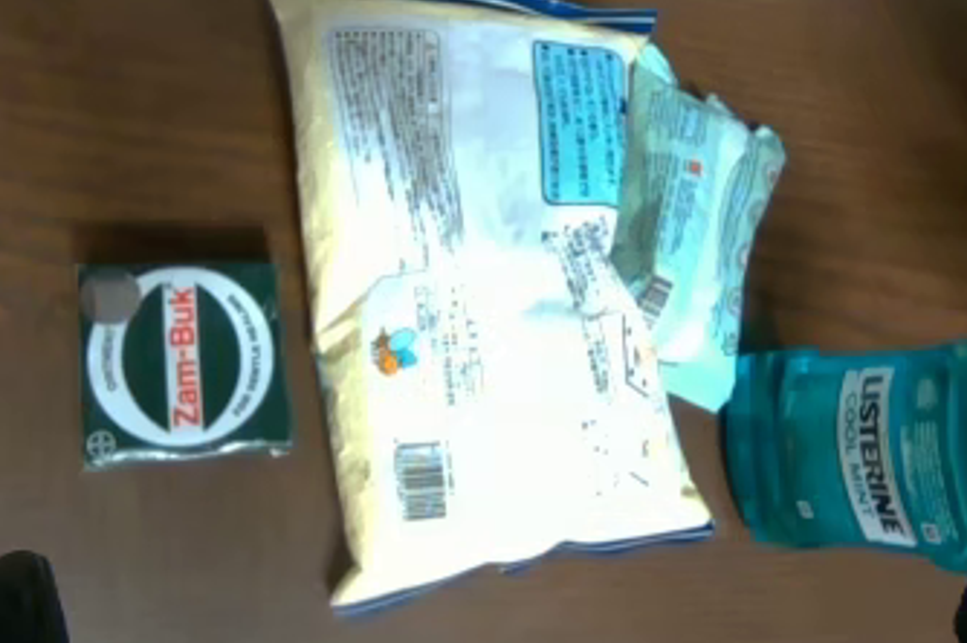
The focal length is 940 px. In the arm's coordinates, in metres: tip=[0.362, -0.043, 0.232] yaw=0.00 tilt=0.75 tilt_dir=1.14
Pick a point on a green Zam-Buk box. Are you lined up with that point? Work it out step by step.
Green Zam-Buk box: pixel (175, 360)
Spot straight below the gripper: (239, 513)
Error right in the image ~ -0.025 m
Error up in the image ~ 0.047 m
Image right, in the arm's axes = (cos(yaw), sin(yaw)) = (cos(0.00), sin(0.00)) = (1.000, 0.000)
Image up, in the arm's axes = (-sin(yaw), cos(yaw)) = (0.000, 1.000)
Move = error right * image right + error up * image up = -0.025 * (1.000, 0.000) + 0.047 * (0.000, 1.000) = (-0.025, 0.047) m
Target = tip + move = (0.362, -0.043) + (-0.025, 0.047) = (0.337, 0.004) m
Length of the move = sqrt((-0.025)**2 + 0.047**2) = 0.053 m
Lined up (within 0.02 m)? 0.053 >= 0.02, so no
